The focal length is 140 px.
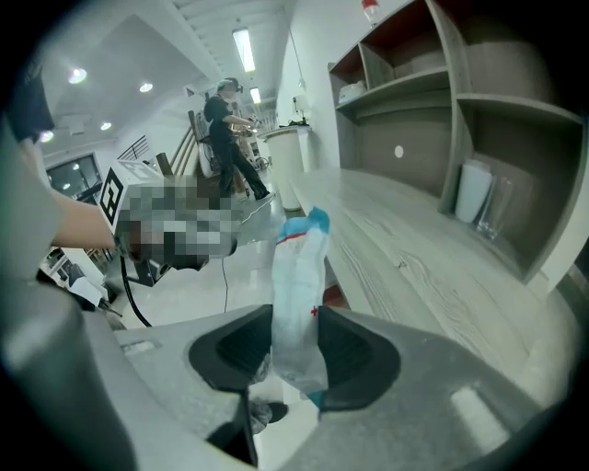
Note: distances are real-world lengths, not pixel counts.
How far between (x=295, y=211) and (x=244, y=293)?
0.89m

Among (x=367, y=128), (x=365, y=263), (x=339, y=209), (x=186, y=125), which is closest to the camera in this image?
(x=365, y=263)

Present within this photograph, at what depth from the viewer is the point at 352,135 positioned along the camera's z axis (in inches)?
25.56

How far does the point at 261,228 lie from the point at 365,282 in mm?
1111

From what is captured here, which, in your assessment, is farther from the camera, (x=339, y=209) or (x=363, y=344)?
(x=339, y=209)

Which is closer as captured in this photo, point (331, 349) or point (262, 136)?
point (331, 349)

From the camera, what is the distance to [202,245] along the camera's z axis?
13.4cm

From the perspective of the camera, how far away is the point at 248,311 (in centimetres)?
8.5

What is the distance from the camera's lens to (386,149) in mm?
500

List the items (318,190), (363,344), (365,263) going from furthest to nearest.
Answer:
(318,190), (365,263), (363,344)

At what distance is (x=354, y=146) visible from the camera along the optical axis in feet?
2.24

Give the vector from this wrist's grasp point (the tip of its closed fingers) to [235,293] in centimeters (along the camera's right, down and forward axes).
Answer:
(-48.2, 40.7, 91.2)

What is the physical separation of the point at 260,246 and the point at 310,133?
141.1cm

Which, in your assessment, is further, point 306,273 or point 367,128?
point 367,128

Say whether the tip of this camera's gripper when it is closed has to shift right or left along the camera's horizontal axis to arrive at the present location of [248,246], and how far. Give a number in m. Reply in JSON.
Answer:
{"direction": "left", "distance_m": 0.366}

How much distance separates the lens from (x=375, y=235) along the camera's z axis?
0.24 metres

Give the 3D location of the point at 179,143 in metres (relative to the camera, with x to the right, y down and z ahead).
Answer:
(-2.880, -2.324, 2.451)

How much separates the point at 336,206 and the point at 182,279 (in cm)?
163.9

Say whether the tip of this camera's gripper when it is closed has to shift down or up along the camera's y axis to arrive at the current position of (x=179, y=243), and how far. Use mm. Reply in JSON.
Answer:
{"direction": "up", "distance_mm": 46}

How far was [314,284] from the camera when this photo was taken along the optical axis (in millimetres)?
92

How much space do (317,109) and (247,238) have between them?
137.0cm

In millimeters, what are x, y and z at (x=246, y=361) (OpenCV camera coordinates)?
(-29, 71, 61)

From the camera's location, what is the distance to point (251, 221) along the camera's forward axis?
1344mm

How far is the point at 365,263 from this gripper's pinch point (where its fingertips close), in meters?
0.14

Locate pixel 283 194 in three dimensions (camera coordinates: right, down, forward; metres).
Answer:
(-0.120, -0.414, 1.329)

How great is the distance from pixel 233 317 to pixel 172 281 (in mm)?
1779

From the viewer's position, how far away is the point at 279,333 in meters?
0.09
